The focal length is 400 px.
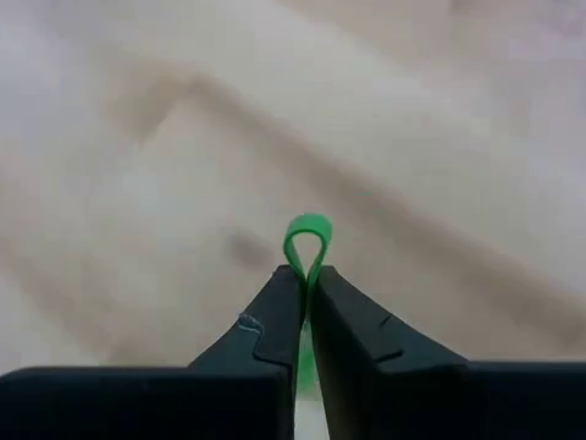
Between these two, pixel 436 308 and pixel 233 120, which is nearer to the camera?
pixel 436 308

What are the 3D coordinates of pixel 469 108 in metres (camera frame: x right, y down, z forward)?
(0.067, -0.042, 0.153)

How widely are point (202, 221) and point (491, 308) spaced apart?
113 mm

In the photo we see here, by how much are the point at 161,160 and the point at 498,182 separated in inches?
5.33

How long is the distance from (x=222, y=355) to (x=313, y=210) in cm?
10.1

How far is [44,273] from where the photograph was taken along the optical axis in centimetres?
17.3

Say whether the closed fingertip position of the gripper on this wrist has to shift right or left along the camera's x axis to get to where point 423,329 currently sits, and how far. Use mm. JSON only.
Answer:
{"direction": "right", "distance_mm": 41}

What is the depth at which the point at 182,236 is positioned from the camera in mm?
164

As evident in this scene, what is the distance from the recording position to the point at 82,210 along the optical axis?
0.175 meters

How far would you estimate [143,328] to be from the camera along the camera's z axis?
0.526ft

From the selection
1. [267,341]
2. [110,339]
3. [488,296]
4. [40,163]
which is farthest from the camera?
[40,163]

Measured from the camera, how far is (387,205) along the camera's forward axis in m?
0.152

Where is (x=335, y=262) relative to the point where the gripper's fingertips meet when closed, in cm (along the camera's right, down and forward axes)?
(1.1, -0.2, 4.2)

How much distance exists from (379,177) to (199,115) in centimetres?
8.2

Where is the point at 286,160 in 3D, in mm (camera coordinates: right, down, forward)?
(-3, -24, 162)

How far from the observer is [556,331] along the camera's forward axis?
13.6cm

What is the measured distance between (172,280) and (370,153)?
0.311 ft

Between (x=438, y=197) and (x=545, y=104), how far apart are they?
51 millimetres

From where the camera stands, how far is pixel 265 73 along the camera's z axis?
0.171 metres

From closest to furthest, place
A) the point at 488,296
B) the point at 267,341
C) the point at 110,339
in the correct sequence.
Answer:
the point at 267,341, the point at 488,296, the point at 110,339

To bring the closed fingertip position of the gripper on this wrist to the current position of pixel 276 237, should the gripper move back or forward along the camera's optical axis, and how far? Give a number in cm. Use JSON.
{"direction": "forward", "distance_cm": 4.8}

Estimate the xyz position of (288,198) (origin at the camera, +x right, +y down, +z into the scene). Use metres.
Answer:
(-0.002, -0.009, 0.159)

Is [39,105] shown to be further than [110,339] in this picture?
Yes

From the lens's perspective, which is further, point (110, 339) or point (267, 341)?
point (110, 339)

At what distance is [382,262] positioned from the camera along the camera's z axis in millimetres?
149

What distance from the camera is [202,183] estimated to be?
0.167 m

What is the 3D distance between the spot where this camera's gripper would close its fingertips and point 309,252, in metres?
0.046
